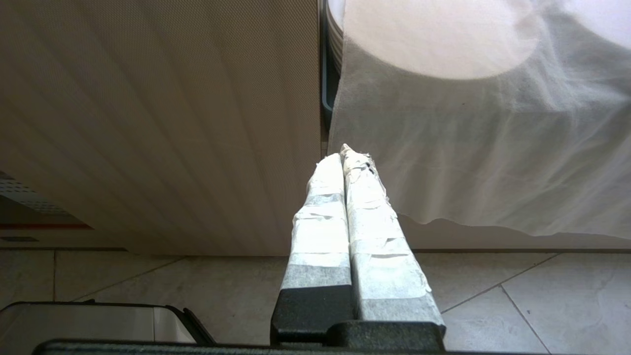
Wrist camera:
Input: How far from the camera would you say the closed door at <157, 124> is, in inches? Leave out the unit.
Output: 13.2
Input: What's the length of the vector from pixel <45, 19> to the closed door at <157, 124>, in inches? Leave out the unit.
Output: 4.8
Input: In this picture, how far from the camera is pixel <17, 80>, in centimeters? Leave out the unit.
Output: 28.7
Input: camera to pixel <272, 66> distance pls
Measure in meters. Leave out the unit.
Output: 0.276
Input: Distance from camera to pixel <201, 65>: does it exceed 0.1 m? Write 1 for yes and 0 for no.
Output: 1
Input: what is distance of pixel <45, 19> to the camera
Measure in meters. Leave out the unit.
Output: 0.239
